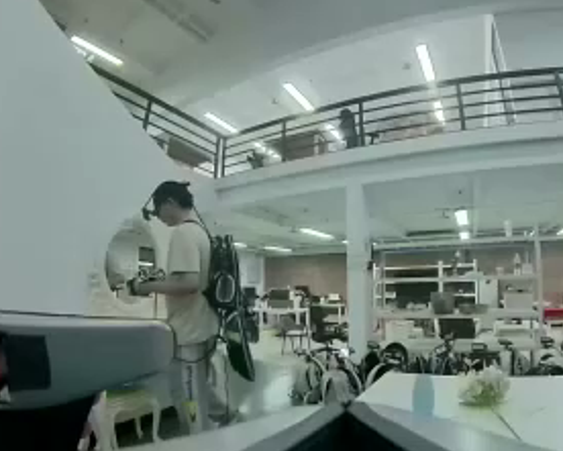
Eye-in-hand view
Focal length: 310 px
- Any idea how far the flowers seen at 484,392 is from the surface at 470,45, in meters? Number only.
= 6.192
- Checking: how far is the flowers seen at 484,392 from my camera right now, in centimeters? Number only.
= 62.6
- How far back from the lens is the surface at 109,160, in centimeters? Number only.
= 219.5
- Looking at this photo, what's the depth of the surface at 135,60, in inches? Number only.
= 244.4
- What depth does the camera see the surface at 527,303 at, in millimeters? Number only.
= 2439
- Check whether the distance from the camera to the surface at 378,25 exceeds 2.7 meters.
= Yes.
